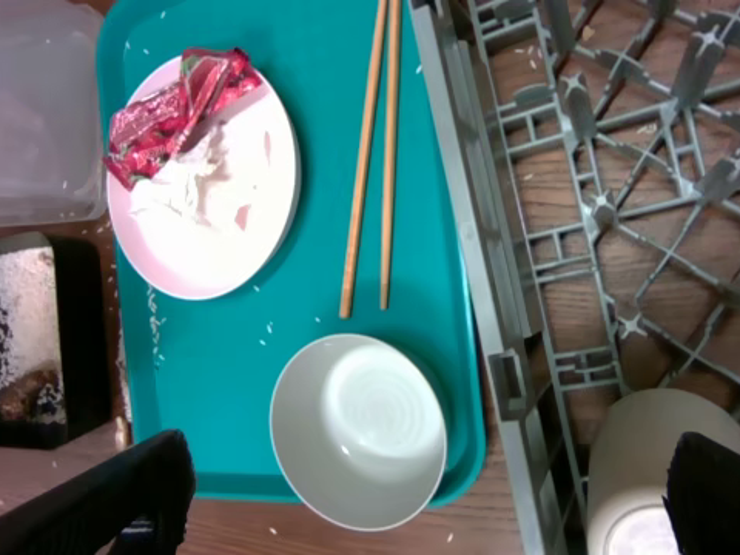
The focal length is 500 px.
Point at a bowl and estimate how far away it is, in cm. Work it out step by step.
Location: (356, 417)
Edge pixels: (272, 433), (444, 433)
Size in pixels = 444 - 272 = 172 px
Real size ≈ 11.1 cm
Depth = focal length × real size / size in pixels = 500 × 11.1 / 172 = 32.3 cm
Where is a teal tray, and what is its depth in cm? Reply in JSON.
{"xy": [202, 383], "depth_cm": 40.2}
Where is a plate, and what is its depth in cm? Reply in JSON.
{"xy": [195, 261], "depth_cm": 39.4}
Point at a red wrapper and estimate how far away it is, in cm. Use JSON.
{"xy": [153, 124], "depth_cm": 36.8}
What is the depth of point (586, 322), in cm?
29.3
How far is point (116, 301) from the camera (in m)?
0.440
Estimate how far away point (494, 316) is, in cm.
21.3
